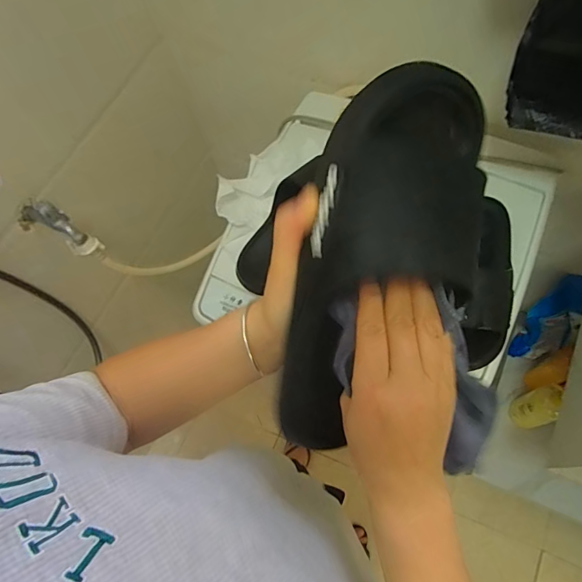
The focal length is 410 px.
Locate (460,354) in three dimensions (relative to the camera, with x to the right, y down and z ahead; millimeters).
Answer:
(135, 50, 308)

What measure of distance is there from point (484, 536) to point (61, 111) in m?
1.54

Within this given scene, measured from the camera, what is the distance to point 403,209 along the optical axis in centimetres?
24.2

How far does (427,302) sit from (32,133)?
2.468 ft

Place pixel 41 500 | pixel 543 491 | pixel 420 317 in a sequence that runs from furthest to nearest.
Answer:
1. pixel 543 491
2. pixel 420 317
3. pixel 41 500

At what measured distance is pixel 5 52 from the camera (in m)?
0.65

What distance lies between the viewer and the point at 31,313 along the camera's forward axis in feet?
2.69

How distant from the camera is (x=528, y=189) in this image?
0.65 m

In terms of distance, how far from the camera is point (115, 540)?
0.660ft

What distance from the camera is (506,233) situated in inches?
23.81

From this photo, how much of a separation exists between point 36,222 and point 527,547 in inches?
61.14

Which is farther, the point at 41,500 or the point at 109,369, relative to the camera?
the point at 109,369

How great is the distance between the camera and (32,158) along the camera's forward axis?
77.4 cm

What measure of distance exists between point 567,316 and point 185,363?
1021mm

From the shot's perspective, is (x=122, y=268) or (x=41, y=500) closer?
(x=41, y=500)

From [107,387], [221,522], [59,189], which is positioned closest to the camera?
[221,522]

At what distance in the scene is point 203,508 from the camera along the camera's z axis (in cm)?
22.8

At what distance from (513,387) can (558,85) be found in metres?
0.86

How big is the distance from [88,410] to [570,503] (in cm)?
112.3

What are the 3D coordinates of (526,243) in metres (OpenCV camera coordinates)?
(0.364, -0.072, 0.604)

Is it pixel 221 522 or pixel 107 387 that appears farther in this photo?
pixel 107 387

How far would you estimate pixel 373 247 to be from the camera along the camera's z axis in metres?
0.25

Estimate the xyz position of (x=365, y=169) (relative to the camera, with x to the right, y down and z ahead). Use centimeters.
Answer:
(4.4, -6.9, 24.2)
